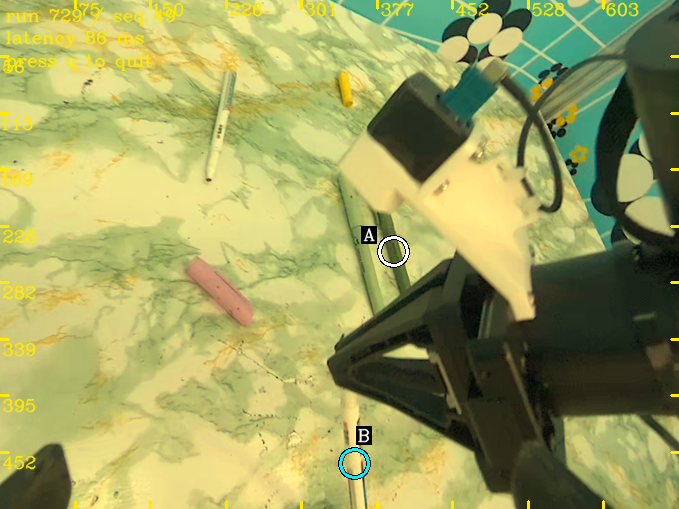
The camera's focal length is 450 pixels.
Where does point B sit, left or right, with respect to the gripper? right
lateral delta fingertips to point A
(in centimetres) right by 10.5
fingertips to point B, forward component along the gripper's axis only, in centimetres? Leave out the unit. 13.1
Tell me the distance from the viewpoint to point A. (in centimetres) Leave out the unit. 43.9
